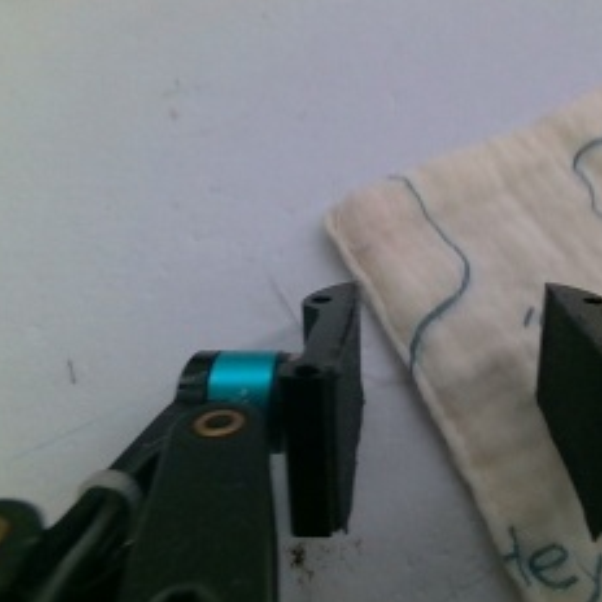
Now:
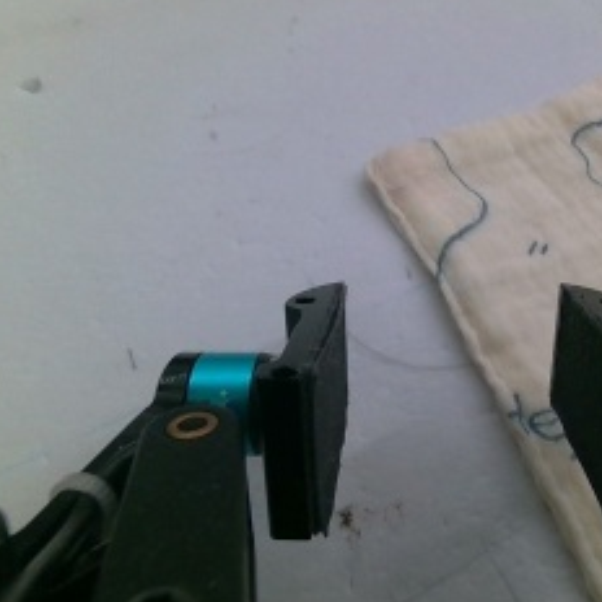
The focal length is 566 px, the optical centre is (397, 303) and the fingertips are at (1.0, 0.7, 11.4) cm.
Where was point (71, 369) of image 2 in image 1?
[5, 383]
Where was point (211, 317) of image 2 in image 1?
[162, 324]
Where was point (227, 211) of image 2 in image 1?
[185, 202]
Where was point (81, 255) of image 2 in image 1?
[23, 253]
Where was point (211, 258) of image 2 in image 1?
[165, 256]
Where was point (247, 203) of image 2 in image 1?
[207, 194]
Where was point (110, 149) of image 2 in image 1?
[60, 132]
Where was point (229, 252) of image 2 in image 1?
[185, 250]
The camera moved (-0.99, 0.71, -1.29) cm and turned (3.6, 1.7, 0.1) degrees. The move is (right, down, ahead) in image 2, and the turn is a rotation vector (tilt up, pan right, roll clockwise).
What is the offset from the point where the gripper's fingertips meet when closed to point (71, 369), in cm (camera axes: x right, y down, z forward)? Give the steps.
In image 1: (5, 383)
Lens distortion: small
Corrected for the turn = (5, 383) rotated by (-3.6, -1.7, -0.1) degrees = (-25, 423)
Disparity in x = -25 - 71 = -96 px
Pixels from centre = -25 - 397 = -422 px
Depth = (focal length × move right - pixels from centre × move ahead) / disparity = (566 × (-0.99) - (-422) × (-1.29)) / (-96) = (-560.34 - 544.38) / (-96) = -1104.72 / (-96) = 11.5 cm
Right of the camera = (x - centre x) × depth / focal length = (71 - 397) × 11.5 / 566 = -6.6 cm
Down from the camera = (y - centre y) × depth / focal length = (369 - 303) × 11.5 / 566 = 1.3 cm
Offset = (right, down, depth) - fingertips = (-6.6, 1.3, 11.5) - (1.0, 0.7, 11.4) = (-7.6, 0.6, 0.1) cm
Would closing now pinch that exact spot? no
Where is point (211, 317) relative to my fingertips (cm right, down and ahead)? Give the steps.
In image 1: (162, 324)
Lens distortion: small
Corrected for the turn = (162, 324) rotated by (-3.6, -1.7, -0.1) degrees = (141, 361)
Disparity in x = 141 - 211 = -70 px
Pixels from centre = 141 - 397 = -256 px
Depth = (focal length × move right - pixels from centre × move ahead) / disparity = (566 × (-0.99) - (-256) × (-1.29)) / (-70) = (-560.34 - 330.24) / (-70) = -890.58 / (-70) = 12.7 cm
Right of the camera = (x - centre x) × depth / focal length = (211 - 397) × 12.7 / 566 = -4.2 cm
Down from the camera = (y - centre y) × depth / focal length = (317 - 303) × 12.7 / 566 = 0.3 cm
Offset = (right, down, depth) - fingertips = (-4.2, 0.3, 12.7) - (1.0, 0.7, 11.4) = (-5.2, -0.4, 1.3) cm
Would closing now pinch that exact spot? no
